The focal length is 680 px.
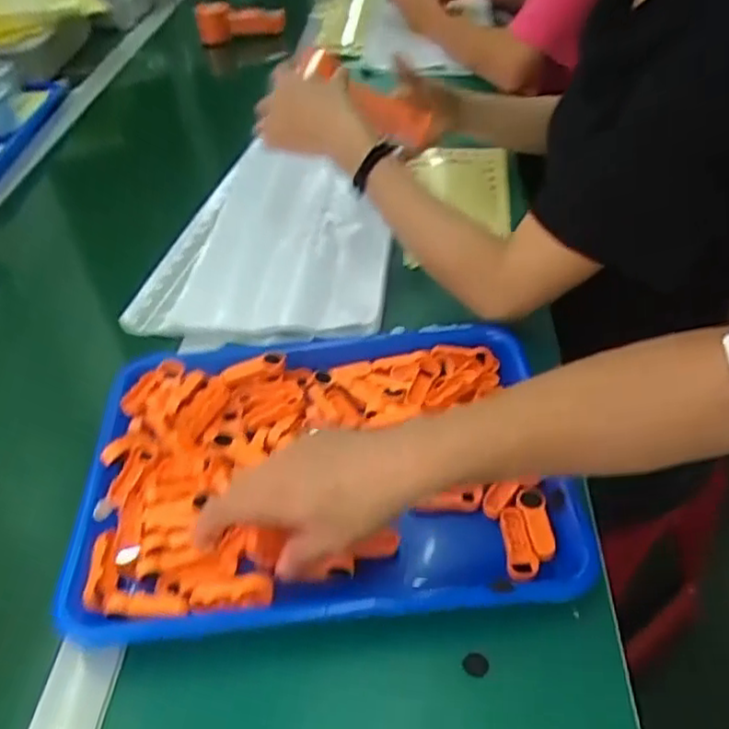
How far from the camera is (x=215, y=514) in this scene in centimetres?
39.8

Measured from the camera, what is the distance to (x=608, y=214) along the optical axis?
649mm

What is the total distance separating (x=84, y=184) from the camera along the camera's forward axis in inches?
45.97

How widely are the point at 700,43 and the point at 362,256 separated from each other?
352 mm

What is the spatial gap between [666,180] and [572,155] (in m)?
0.215

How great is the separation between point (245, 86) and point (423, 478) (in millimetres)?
944

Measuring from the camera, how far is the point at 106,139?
1116 mm

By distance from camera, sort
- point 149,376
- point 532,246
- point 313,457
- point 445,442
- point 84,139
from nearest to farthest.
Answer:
point 445,442 < point 313,457 < point 149,376 < point 532,246 < point 84,139

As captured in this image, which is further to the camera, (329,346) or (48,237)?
(48,237)

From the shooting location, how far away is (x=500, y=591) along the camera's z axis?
0.409m

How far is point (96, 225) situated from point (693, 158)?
3.264ft

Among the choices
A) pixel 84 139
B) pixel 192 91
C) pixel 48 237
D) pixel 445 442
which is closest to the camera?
pixel 445 442

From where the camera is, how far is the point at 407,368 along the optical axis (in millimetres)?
555

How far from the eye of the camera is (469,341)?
0.575m

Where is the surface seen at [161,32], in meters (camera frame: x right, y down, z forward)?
(-0.361, -0.590, 1.213)

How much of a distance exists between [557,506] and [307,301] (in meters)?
0.432

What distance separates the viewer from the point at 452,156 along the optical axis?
0.870 metres

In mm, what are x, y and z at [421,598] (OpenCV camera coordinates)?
(34, 140, 407)

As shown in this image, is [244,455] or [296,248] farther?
[296,248]

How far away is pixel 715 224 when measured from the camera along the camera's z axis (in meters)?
0.816

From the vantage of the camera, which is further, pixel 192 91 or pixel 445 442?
pixel 192 91

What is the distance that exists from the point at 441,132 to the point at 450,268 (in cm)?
21.6

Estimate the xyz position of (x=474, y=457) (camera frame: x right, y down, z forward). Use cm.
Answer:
(5.9, 5.0, 36.9)
